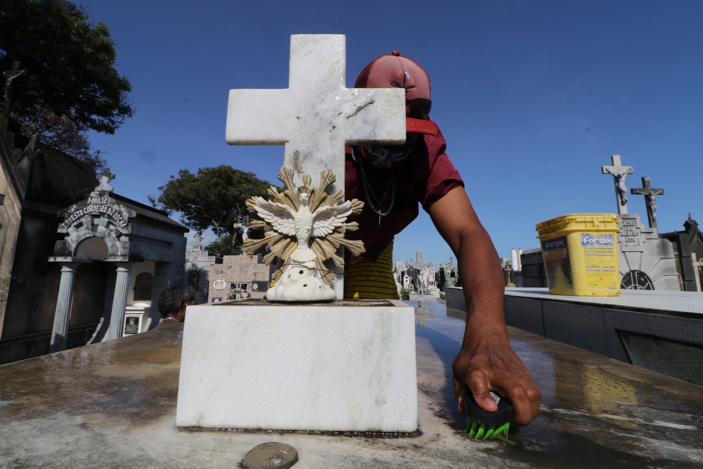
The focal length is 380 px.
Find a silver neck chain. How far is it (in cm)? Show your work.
Position in the image: (375, 198)
Opposite edges: (361, 161), (386, 214)
Size in the image = √((386 - 361)² + (214 - 161)²) = 59 px
True size ≈ 13.9 cm
Depth = focal length × true size / size in the image = 380 × 13.9 / 59 = 89.5 cm
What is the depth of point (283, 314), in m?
0.564
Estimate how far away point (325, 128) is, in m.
0.726
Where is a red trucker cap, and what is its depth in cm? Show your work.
Position in the image: (407, 80)
Opposite edges: (376, 58), (439, 132)
Size in the image = √((439 - 376)² + (132 - 58)²) = 97 px
True size ≈ 20.1 cm
Depth = focal length × true size / size in the image = 380 × 20.1 / 97 = 78.7 cm
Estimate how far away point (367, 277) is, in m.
1.174
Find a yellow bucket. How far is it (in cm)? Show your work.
Position in the image: (580, 254)
Opposite edges: (565, 215), (597, 295)
Size in the image = √((597 - 565)² + (295 - 215)²) = 86 px
True size ≈ 33.7 cm
Depth = focal length × true size / size in the image = 380 × 33.7 / 86 = 148.9 cm
